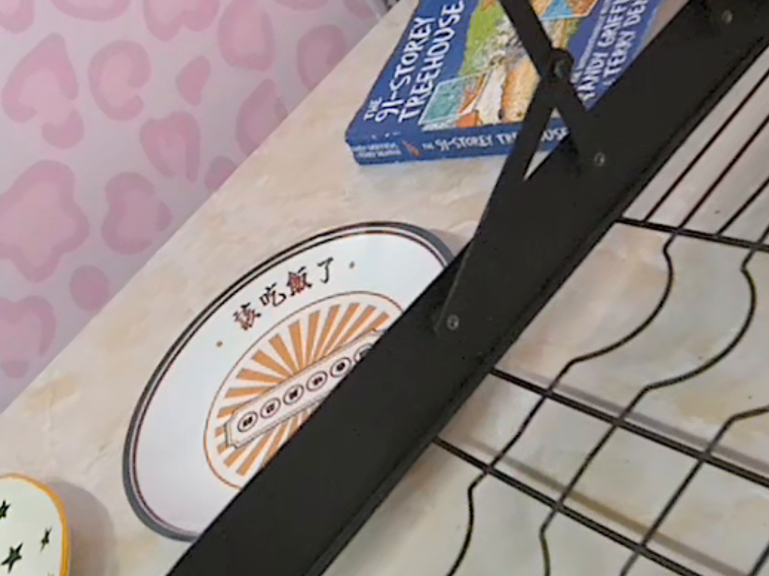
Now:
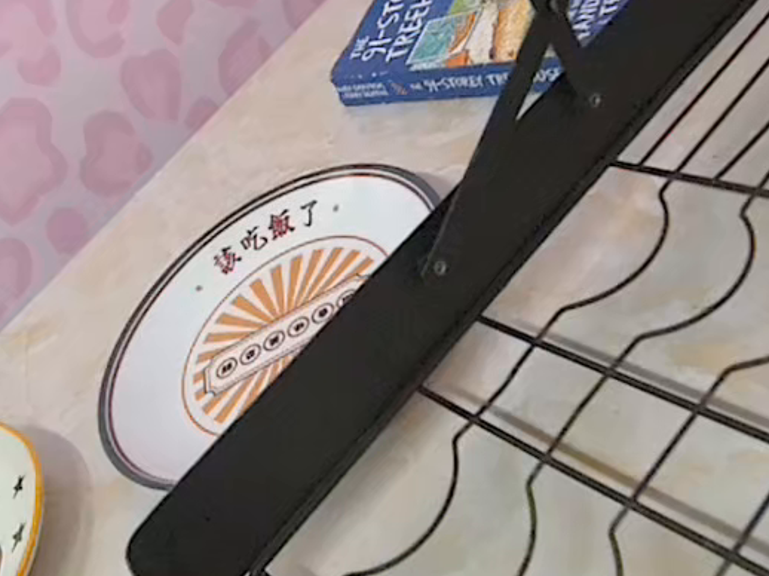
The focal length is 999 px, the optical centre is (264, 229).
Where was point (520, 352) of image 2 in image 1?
[531, 404]
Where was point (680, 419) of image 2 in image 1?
[686, 467]
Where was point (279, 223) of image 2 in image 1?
[297, 279]
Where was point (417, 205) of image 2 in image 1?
[431, 261]
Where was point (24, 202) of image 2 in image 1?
[48, 262]
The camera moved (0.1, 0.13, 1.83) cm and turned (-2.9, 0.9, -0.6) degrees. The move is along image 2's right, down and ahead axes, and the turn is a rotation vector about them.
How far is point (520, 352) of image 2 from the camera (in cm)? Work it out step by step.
Match in image 1: (531, 404)
Lens distortion: small, but non-square pixels can throw off triangulation
Estimated depth ≈ 38.5 cm
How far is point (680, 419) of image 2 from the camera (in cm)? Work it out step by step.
Match in image 1: (686, 467)
Lens distortion: small, but non-square pixels can throw off triangulation
Estimated depth ≈ 33.5 cm
